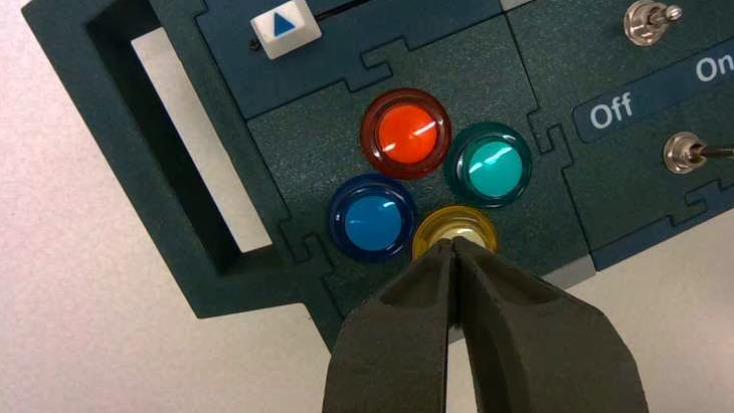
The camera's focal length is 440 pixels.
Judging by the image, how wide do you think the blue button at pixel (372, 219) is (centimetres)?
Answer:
About 3 centimetres.
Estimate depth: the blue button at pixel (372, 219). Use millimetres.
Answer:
Approximately 154 millimetres.
